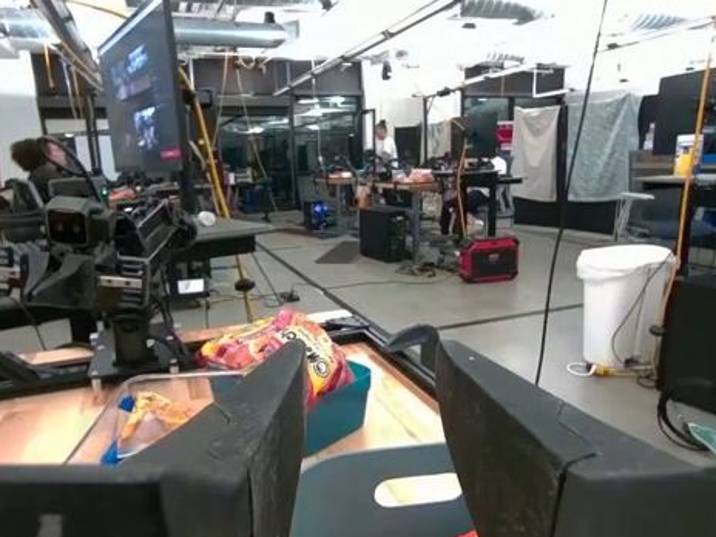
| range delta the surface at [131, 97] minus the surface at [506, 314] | -2.13 m |
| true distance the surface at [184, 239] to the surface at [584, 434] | 0.94 m |
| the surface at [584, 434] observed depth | 0.07 m |
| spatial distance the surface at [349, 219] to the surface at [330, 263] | 1.11 m |
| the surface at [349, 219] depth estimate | 5.84 m |
